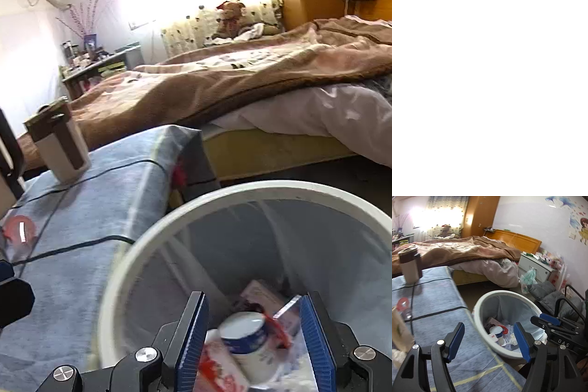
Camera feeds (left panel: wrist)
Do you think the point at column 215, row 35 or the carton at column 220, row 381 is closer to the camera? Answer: The carton at column 220, row 381 is nearer.
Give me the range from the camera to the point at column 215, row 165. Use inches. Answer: Roughly 31.6 in.
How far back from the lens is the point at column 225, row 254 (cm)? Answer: About 29.9 cm from the camera.
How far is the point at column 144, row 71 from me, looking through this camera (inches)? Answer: It's about 71.2 in away.
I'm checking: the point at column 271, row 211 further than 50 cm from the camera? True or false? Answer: false
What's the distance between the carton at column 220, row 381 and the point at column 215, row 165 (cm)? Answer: It's about 64.3 cm.
